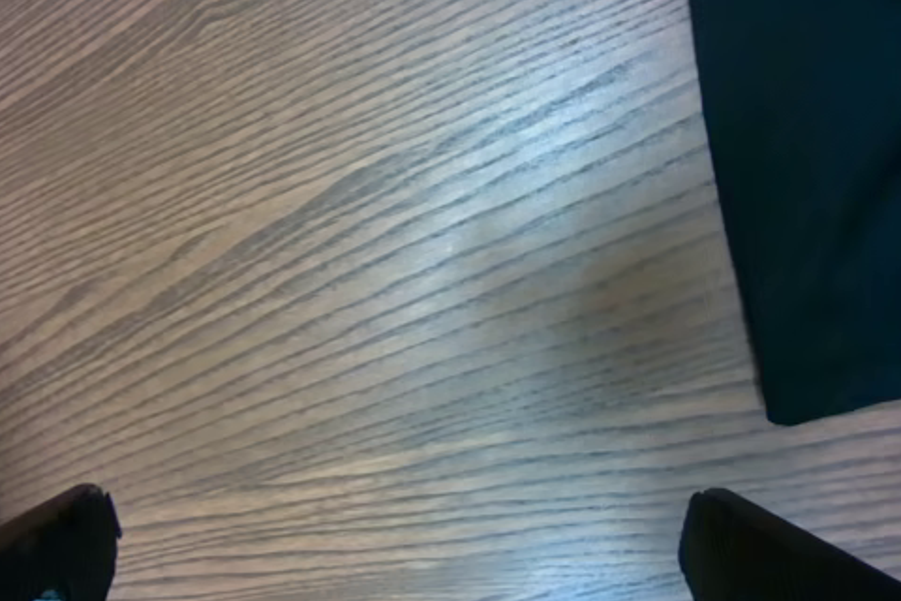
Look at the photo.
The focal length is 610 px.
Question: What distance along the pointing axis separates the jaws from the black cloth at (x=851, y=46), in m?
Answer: ~0.138m

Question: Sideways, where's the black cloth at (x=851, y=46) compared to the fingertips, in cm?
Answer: 14.4cm right

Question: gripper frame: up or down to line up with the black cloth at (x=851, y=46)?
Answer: up

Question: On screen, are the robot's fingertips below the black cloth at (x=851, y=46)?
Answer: yes

